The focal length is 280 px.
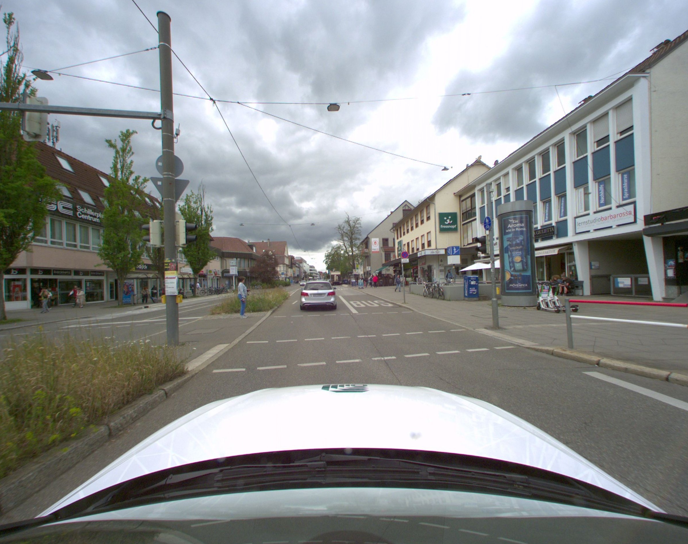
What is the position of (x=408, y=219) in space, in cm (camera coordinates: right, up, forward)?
(922, 744, 4030)

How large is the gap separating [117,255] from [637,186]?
31.8 m

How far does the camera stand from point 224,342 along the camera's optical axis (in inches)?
262

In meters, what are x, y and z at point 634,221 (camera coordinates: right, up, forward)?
(13.51, 2.32, 13.21)

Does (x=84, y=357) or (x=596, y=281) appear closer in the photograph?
(x=84, y=357)

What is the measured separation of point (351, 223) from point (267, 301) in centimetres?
4794

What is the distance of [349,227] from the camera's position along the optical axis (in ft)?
191

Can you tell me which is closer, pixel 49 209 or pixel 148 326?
pixel 148 326

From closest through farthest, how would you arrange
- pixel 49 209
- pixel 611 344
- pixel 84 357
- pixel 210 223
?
1. pixel 84 357
2. pixel 611 344
3. pixel 49 209
4. pixel 210 223

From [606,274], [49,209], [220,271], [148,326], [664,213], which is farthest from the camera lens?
[220,271]

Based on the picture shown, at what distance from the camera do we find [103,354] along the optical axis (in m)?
3.27

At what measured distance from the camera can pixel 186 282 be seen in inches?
1802

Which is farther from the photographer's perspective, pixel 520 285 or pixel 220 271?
pixel 220 271

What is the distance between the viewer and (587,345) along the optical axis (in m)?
5.62

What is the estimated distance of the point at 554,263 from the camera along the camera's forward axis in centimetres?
2075

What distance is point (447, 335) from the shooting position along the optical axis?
284 inches

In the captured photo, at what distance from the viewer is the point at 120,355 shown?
3310 millimetres

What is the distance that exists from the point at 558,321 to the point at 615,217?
9.28 meters

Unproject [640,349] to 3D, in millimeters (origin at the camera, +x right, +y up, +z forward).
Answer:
(5500, -1426, 5218)

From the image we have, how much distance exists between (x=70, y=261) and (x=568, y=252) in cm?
3674

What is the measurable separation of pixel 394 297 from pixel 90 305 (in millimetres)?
26007

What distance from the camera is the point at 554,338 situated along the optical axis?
6660 millimetres

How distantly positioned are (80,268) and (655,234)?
37853 mm
